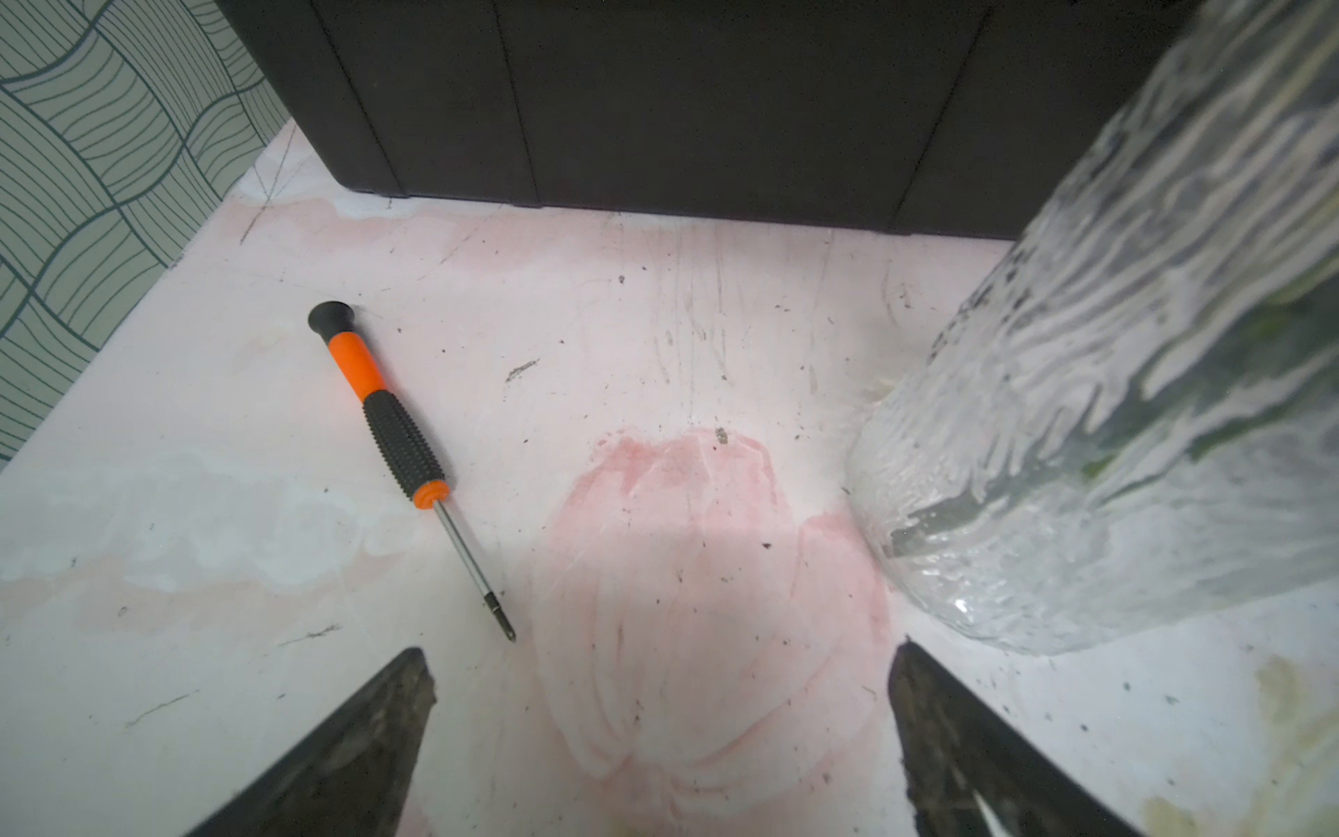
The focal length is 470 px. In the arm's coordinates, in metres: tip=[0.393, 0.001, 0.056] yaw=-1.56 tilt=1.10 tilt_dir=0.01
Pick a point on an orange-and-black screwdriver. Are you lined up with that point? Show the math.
Orange-and-black screwdriver: at (411, 460)
Spot straight below the gripper: (662, 699)
Offset right in the picture ≈ -0.081 m
Offset up in the picture ≈ 0.063 m
Picture right, in the arm's axes = (cos(yaw), sin(yaw)) = (cos(-1.56), sin(-1.56)) = (0.011, -1.000)
Picture up, in the arm's axes = (-sin(yaw), cos(yaw)) = (1.000, 0.011)
Move = offset right × picture right + offset up × picture up = -0.081 × (0.011, -1.000) + 0.063 × (1.000, 0.011) = (0.062, 0.082) m
Goal = tip + move = (0.393, 0.001) + (0.062, 0.082) = (0.455, 0.083) m
Length of the move = √(0.062² + 0.082²) = 0.103 m
Lined up (within 0.02 m)? 0.103 ≥ 0.02, so no
